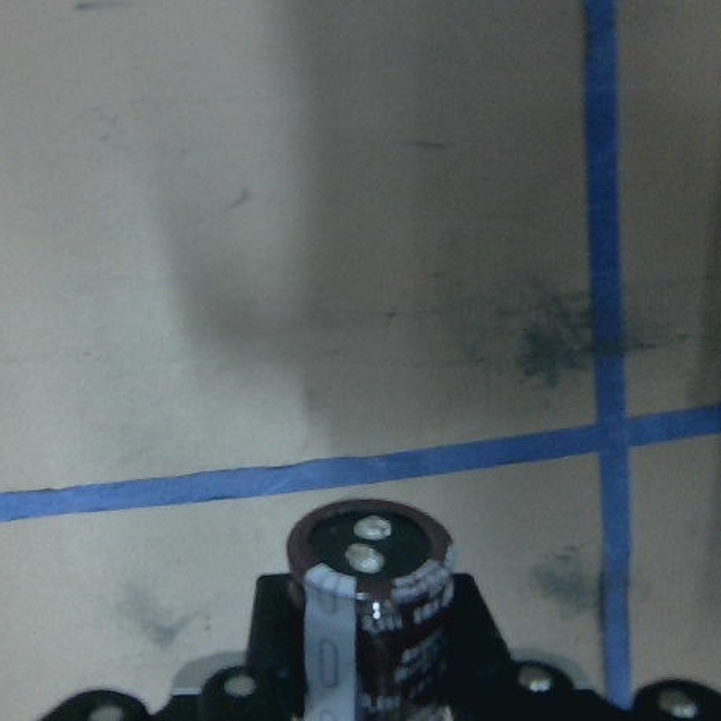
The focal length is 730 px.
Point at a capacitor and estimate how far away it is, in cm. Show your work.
Location: (370, 560)
Opposite edges: (302, 616), (446, 616)
Span in the image = 446 - 302 = 144 px
Physical span ≈ 2.7 cm
Depth = focal length · physical span / span in the image = 730 · 2.7 / 144 = 13.7 cm
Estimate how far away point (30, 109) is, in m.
0.225
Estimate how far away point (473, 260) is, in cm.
23.4
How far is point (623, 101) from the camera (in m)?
0.223
